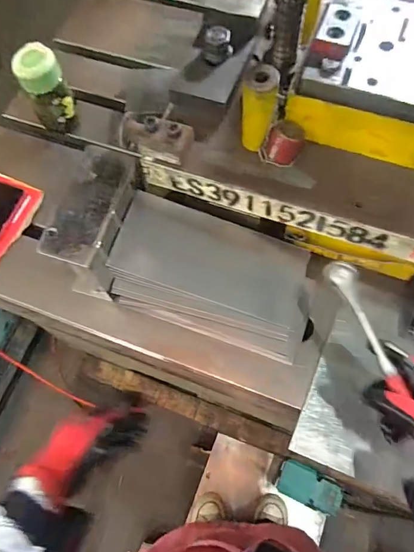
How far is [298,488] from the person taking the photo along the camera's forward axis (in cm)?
113.5

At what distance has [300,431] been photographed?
51.5cm

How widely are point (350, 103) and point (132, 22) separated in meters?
0.616

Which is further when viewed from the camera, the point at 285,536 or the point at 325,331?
the point at 285,536

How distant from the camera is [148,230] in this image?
0.593 m

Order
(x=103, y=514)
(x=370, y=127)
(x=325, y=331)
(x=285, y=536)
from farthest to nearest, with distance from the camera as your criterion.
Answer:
(x=103, y=514), (x=285, y=536), (x=325, y=331), (x=370, y=127)

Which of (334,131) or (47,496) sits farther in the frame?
(334,131)

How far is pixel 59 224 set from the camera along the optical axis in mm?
517

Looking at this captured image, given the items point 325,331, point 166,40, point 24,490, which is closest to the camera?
point 24,490

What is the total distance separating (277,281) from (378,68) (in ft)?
0.938

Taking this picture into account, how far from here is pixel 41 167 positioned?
72.5cm

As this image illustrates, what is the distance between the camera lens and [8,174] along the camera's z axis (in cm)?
70.9

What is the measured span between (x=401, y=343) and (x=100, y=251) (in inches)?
17.02

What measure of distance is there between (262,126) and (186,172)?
0.366 ft

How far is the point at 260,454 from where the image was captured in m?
1.269

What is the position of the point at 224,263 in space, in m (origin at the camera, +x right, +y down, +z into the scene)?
(0.026, -0.017, 0.606)

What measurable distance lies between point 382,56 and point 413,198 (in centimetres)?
16.4

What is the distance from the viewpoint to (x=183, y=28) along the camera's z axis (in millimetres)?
883

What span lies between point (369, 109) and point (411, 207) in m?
0.124

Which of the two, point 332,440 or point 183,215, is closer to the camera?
point 332,440

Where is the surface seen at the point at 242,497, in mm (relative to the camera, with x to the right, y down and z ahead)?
(112, 708, 1238)

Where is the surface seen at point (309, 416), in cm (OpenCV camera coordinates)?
(13.6, 18.7, 52.1)

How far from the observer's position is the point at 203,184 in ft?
1.785
